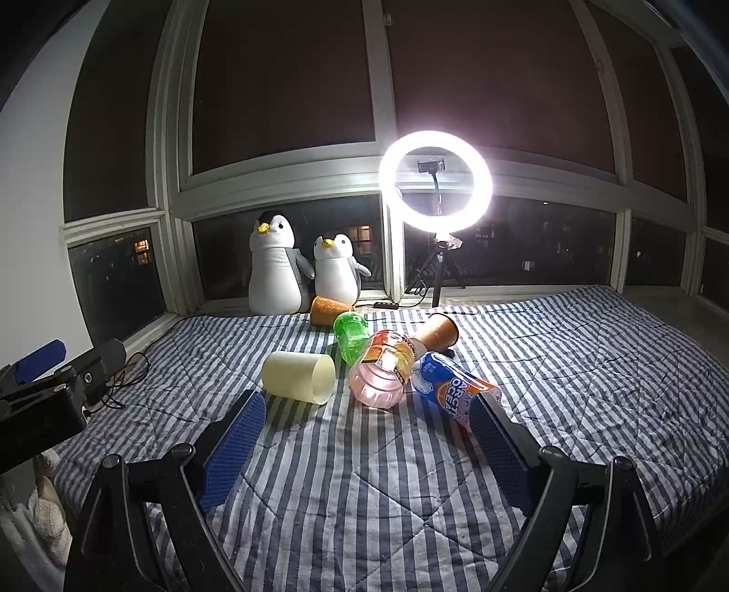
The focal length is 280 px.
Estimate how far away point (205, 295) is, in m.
0.909
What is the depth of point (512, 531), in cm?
18.4
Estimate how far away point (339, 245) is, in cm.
71.3
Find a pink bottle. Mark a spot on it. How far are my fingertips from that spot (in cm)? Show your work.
Where the fingertips would meet: pixel (368, 393), depth ~ 12.9 cm
Pink bottle: pixel (381, 373), depth ~ 36.0 cm
Ahead = object depth - fingertip depth = 36.0 - 12.9 = 23.1 cm
Right of the fingertips ~ 1.8 cm
Down from the fingertips ~ 3.8 cm
Total distance = sqrt(ahead**2 + right**2 + down**2) = sqrt(23.1**2 + 1.8**2 + 3.8**2) = 23.5 cm
